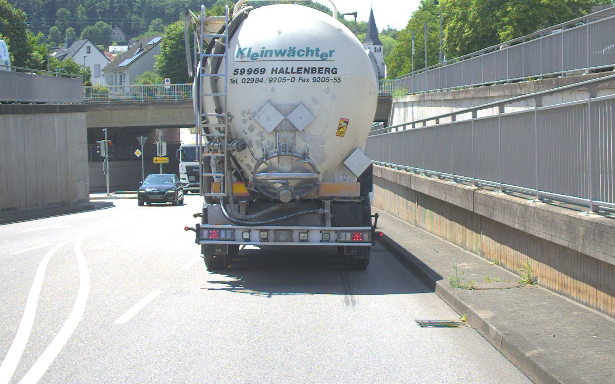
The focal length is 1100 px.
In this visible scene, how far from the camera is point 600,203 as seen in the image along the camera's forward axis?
35.1 feet

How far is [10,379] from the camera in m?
8.04

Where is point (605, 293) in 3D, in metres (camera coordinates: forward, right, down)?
(10.24, 2.80, 0.98)

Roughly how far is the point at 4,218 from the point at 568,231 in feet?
76.3

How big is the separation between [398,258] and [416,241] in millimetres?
2203

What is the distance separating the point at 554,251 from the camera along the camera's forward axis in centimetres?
1240

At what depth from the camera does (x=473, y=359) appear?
29.2 ft

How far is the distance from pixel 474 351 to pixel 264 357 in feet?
6.03

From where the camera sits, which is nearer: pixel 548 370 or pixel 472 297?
pixel 548 370

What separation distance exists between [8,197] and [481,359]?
28.9m

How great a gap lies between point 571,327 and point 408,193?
2169 cm

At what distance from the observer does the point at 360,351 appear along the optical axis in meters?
9.26

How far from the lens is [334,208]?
14.7 meters

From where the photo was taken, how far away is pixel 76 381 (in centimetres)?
795

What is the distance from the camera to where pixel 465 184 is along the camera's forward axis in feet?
65.8

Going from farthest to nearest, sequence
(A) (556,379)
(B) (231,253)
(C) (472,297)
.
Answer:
(B) (231,253) → (C) (472,297) → (A) (556,379)

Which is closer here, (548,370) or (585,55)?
(548,370)

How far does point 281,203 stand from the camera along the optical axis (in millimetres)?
16840

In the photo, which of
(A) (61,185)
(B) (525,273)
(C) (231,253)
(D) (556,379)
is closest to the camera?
(D) (556,379)

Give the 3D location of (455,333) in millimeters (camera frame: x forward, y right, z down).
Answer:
(10326, 1417, 1364)

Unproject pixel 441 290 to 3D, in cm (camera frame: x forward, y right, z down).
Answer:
(1392, 173, 129)

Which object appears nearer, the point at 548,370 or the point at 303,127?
the point at 548,370

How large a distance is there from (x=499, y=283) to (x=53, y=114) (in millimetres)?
31443
